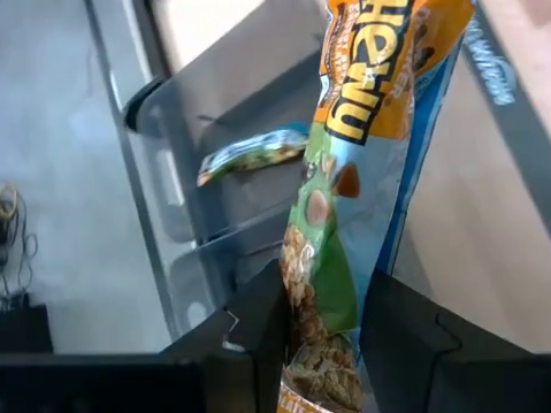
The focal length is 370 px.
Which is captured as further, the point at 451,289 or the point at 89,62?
the point at 89,62

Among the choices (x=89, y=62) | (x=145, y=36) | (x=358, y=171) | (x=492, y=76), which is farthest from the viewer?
(x=89, y=62)

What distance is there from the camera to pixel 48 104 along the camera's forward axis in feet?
7.65

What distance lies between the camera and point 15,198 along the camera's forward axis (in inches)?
100.78

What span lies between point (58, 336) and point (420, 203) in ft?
8.49

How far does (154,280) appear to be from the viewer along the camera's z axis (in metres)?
1.78

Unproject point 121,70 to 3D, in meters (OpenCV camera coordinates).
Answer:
(-0.211, -0.187, 0.518)

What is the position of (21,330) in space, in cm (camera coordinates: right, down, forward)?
(-144.7, 70.8, 213.5)

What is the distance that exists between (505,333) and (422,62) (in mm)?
247

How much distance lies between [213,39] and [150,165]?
6.38 inches

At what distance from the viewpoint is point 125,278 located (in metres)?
1.91

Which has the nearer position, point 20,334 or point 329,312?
point 329,312

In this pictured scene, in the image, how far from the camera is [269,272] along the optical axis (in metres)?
0.10

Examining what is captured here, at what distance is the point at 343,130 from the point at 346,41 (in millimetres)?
19

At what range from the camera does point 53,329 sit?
2.31 m

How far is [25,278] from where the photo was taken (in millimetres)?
2492

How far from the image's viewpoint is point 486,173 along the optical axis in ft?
0.85

